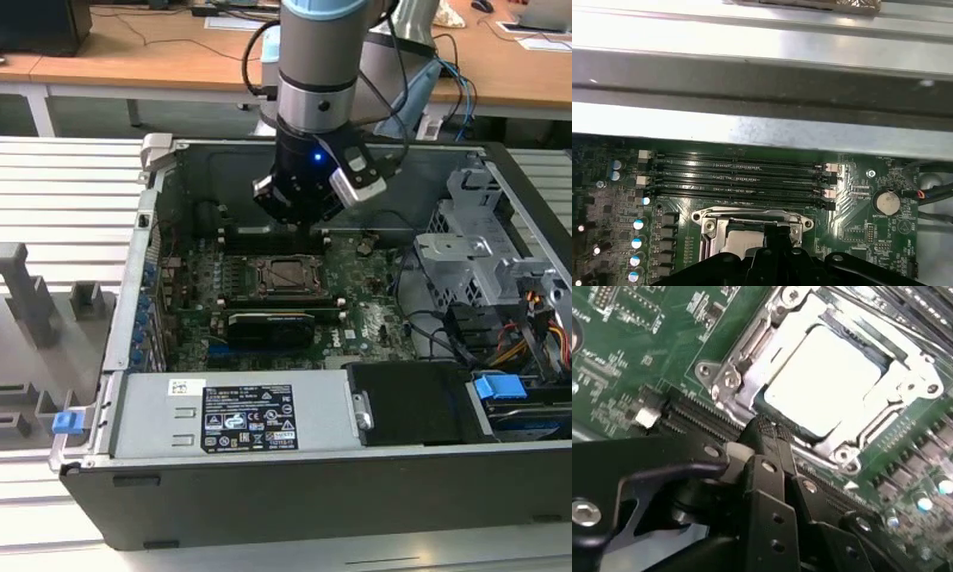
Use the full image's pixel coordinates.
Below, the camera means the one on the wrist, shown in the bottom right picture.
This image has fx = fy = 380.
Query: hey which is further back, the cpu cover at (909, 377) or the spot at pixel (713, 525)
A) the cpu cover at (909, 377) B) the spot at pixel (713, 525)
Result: A) the cpu cover at (909, 377)
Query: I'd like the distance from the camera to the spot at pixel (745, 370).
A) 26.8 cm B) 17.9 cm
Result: B) 17.9 cm
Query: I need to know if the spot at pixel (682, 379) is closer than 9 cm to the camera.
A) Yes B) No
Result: B) No
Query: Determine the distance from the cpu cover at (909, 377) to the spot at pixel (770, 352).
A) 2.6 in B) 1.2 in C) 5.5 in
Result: A) 2.6 in
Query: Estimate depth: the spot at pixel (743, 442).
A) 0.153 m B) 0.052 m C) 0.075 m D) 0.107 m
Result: A) 0.153 m
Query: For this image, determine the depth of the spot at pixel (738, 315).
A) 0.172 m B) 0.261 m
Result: A) 0.172 m
